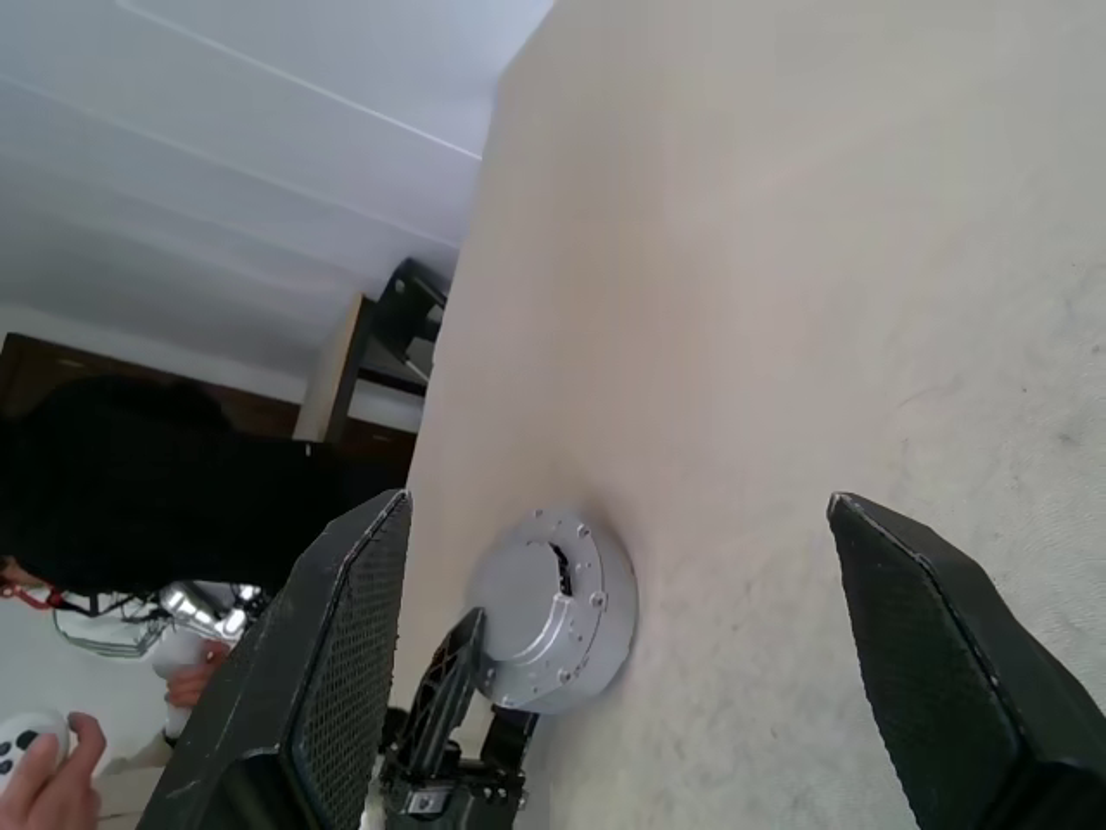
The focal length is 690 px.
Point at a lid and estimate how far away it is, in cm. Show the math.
Pixel: (540, 595)
Edges: (543, 511), (564, 711)
Size in pixels = sqrt((564 - 543)^2 + (711 - 511)^2) = 201 px
Actual size ≈ 9.3 cm
Distance = focal length * actual size / size in pixels = 690 * 9.3 / 201 = 31.9 cm
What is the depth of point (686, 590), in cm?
27.0
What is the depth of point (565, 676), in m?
0.285
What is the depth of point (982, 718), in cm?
6.7
